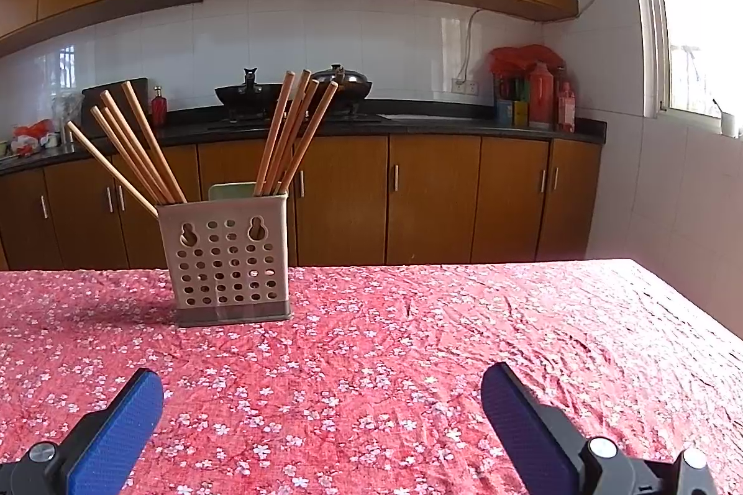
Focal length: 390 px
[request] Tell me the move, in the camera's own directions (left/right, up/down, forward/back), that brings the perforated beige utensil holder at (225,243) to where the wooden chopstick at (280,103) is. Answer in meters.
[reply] right: 0.064; up: 0.113; back: 0.084
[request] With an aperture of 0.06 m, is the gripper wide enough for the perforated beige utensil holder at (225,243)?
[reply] Nope.
